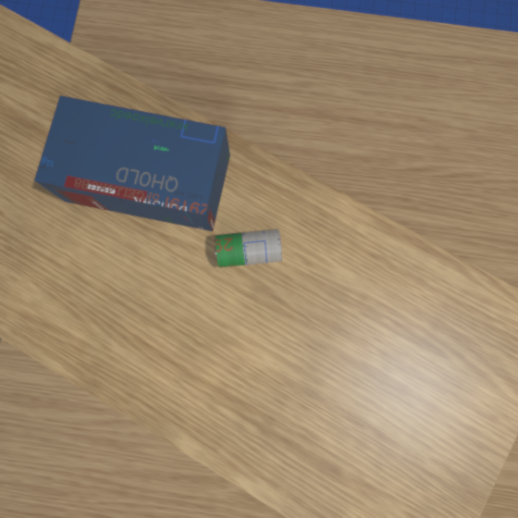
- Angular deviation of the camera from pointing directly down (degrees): 10
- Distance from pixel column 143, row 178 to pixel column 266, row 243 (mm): 102
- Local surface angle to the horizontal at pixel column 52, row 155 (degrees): 0
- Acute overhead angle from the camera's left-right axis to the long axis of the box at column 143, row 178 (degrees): 12
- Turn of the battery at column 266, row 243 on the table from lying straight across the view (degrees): 6
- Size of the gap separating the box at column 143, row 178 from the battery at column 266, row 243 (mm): 7
